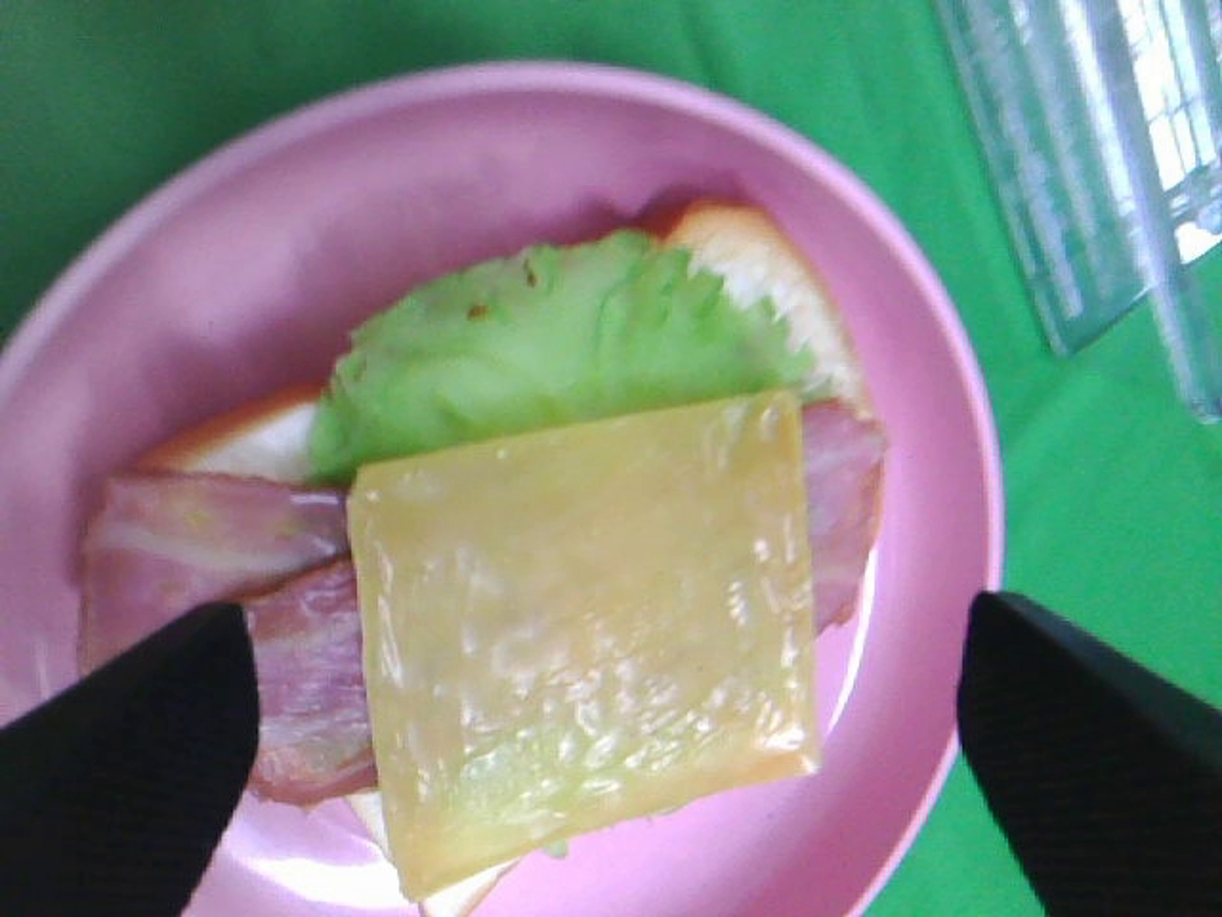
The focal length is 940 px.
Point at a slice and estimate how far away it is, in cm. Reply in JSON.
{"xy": [587, 612], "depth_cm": 17.5}
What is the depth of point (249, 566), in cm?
15.8
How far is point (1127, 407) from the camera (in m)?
0.260
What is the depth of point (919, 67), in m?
0.216
